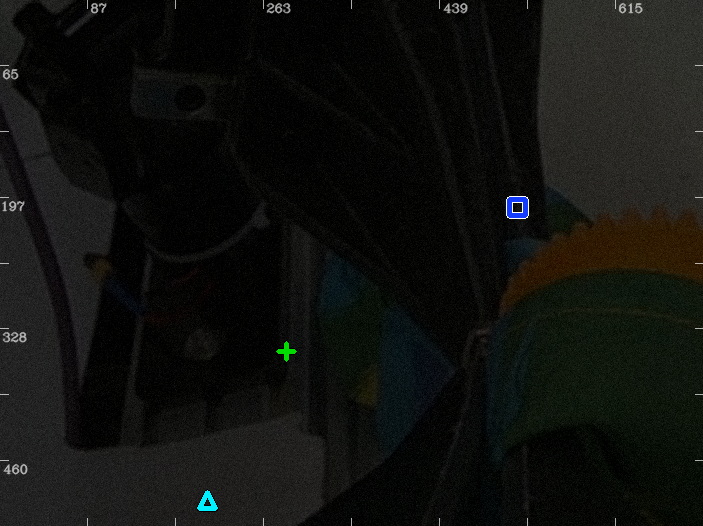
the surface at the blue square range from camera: 17.1 cm
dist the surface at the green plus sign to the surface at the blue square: 33.2 cm
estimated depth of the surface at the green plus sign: 49.5 cm
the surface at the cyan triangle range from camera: 45.8 cm
